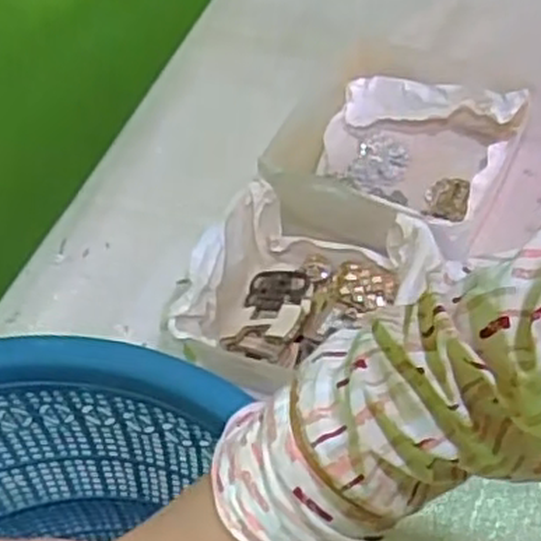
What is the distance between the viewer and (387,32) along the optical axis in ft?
2.963

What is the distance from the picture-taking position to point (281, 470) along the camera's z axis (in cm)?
32.2

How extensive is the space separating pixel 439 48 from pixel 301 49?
0.165m

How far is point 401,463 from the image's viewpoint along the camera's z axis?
0.301m

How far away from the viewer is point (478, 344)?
28.9 centimetres

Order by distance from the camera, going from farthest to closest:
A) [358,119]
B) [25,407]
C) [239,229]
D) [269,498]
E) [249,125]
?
1. [249,125]
2. [358,119]
3. [239,229]
4. [25,407]
5. [269,498]

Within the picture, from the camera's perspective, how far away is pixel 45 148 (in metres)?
1.389

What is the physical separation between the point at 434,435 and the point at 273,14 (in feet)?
2.482

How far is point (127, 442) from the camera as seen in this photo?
480 mm

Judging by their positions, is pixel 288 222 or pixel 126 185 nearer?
pixel 288 222

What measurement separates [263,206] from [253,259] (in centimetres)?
5.1

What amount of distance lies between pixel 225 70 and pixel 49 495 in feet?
1.770

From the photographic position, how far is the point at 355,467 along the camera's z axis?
30.4 cm

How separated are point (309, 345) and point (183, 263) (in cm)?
16.5

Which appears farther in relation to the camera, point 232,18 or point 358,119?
point 232,18

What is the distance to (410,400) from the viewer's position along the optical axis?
0.297 metres

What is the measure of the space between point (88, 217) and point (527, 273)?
57.5cm

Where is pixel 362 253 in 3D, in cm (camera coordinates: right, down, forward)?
(7.9, -1.3, 66.8)

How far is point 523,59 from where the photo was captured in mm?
798

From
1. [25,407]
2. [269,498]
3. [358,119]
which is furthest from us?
[358,119]

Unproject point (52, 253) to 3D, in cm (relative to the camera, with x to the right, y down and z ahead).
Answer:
(-19.3, -1.2, 75.9)

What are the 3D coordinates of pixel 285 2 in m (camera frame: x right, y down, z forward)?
(0.023, -0.308, 0.971)

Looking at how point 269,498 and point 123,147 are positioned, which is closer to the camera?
point 269,498
